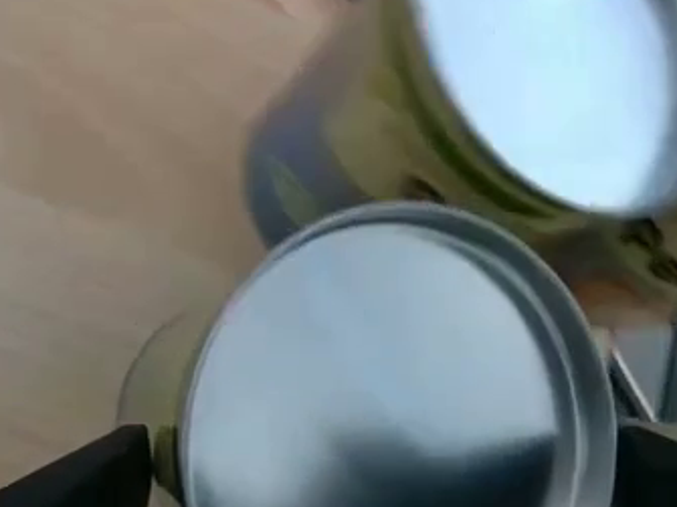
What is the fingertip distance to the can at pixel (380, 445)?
0.005 m.
